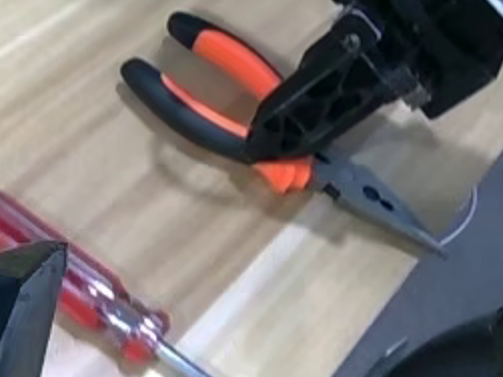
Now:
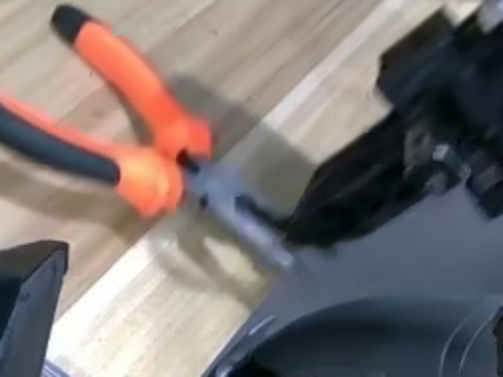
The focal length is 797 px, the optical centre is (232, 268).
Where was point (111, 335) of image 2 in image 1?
[246, 334]
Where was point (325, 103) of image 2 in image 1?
hidden
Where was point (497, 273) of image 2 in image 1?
out of view
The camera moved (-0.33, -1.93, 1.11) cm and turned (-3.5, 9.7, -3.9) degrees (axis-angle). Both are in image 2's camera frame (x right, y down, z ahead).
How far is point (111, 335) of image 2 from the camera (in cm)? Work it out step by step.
Match in image 1: (246, 334)
Lens distortion: small
With the camera's turn undone = (246, 334) rotated by (3.5, -9.7, 3.9) degrees = (107, 282)
Parallax in y = 282 − 335 = -53 px
Pixels from centre = 282 − 268 = 14 px
Depth = (focal length × move down − pixels from centre × move ahead) ÷ parallax = (797 × (-1.93) − 14 × 1.11) ÷ (-53) = (-1538.21 − 15.54) ÷ (-53) = -1553.75 ÷ (-53) = 29.3 cm
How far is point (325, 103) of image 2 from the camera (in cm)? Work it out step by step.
Match in image 1: hidden, so can't triangulate
Estimated depth ≈ 39.0 cm
